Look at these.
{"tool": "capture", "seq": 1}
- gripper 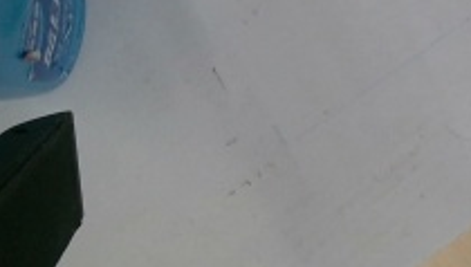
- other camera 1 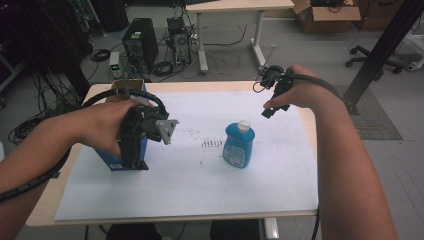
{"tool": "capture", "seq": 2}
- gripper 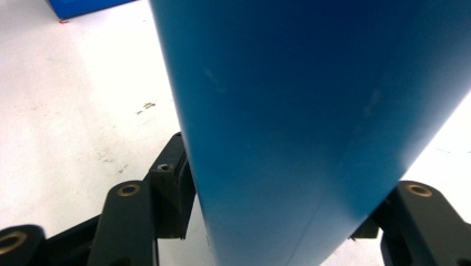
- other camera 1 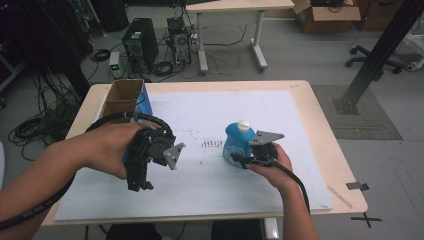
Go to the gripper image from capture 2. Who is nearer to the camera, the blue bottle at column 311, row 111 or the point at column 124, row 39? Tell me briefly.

Closer: the blue bottle at column 311, row 111

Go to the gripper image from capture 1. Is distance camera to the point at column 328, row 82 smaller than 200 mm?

No

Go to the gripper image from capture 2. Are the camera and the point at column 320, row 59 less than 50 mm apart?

Yes

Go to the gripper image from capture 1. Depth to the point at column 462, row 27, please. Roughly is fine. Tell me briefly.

About 313 mm.

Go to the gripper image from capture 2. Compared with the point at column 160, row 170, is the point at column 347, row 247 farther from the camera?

Yes

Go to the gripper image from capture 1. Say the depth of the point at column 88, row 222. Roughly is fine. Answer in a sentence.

The point at column 88, row 222 sits about 293 mm away.

